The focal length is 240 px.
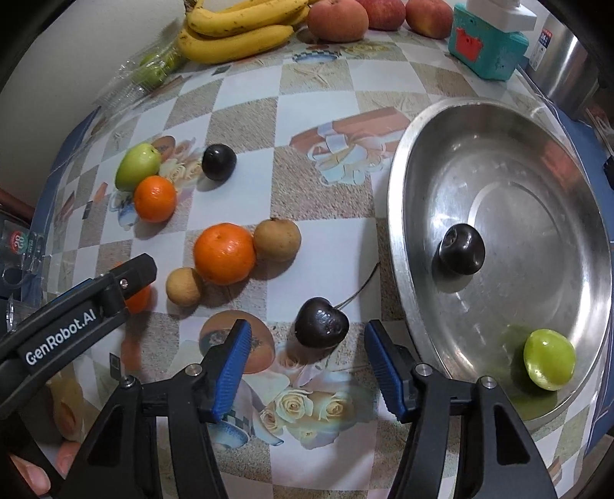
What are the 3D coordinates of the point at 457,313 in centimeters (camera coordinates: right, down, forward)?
(9.2, 3.0, 11.9)

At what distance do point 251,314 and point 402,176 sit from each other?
0.384 feet

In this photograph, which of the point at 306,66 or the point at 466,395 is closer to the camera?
the point at 466,395

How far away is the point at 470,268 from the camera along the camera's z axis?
108mm

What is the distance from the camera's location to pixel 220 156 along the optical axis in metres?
0.145

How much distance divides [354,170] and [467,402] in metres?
0.145

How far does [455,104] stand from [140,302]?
26.6 cm

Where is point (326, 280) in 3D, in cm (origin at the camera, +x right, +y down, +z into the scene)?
(1.2, 1.0, 13.7)

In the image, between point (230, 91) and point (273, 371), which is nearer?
point (273, 371)

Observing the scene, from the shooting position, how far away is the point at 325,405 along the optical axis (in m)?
0.121

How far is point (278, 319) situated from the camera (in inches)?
5.40

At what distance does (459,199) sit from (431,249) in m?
0.045

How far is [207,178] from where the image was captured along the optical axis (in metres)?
0.167

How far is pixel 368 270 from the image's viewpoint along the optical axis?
0.439 ft

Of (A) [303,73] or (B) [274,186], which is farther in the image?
(A) [303,73]

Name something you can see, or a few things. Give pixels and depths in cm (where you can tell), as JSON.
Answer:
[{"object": "green grape", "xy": [550, 359]}, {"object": "dark cherry", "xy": [321, 323], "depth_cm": 11.4}, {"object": "steel plate", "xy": [537, 134]}]

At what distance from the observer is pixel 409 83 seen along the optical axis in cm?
15.6

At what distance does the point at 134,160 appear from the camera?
0.151 metres
